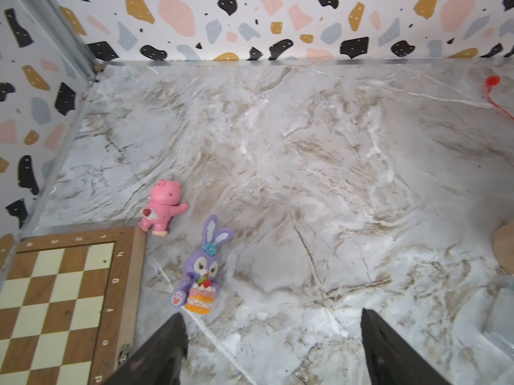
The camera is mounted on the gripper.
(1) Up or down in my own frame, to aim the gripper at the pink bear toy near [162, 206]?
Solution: down
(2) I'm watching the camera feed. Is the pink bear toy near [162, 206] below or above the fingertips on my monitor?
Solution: above
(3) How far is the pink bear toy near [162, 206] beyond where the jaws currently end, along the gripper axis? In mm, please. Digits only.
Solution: 168
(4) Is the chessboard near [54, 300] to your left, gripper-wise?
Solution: yes
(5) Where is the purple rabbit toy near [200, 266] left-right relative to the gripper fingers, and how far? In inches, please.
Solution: 3.1 to the left
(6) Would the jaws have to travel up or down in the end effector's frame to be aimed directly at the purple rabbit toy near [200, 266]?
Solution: down
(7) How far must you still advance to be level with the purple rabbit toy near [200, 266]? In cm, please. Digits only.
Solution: 11.3
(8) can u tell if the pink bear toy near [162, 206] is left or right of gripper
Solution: left
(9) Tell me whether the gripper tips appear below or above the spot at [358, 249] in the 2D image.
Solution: below
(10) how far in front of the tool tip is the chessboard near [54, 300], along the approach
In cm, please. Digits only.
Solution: 8.6
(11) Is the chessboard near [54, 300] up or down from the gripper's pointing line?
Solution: down
